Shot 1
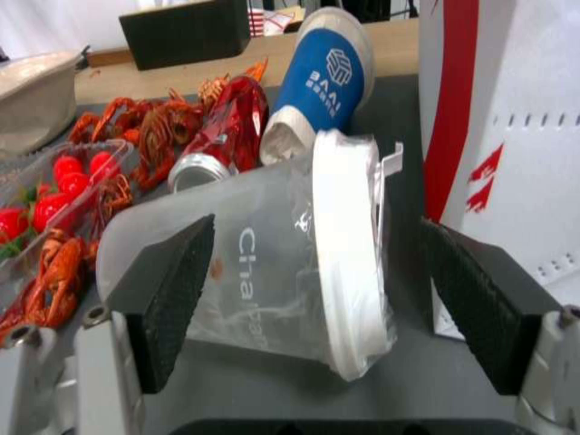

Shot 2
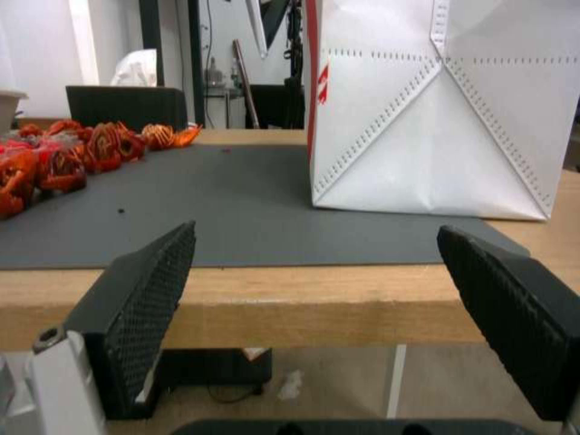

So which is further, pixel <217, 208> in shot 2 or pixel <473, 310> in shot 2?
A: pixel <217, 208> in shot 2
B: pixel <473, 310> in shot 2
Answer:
A: pixel <217, 208> in shot 2
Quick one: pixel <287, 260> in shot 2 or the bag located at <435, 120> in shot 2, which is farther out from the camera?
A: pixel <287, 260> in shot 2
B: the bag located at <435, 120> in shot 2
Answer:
B: the bag located at <435, 120> in shot 2
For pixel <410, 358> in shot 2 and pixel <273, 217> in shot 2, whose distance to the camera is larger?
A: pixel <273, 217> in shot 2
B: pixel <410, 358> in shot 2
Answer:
B: pixel <410, 358> in shot 2
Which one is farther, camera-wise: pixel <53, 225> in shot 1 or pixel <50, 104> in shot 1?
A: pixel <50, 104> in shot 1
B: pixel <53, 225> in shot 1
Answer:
A: pixel <50, 104> in shot 1
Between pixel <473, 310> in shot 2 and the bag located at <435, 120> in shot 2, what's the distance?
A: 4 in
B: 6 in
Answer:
B: 6 in
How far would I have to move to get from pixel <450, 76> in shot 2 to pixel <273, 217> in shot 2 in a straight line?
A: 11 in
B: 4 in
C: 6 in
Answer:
C: 6 in
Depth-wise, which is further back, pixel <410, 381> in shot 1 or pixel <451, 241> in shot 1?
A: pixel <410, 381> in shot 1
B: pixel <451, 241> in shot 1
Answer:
A: pixel <410, 381> in shot 1
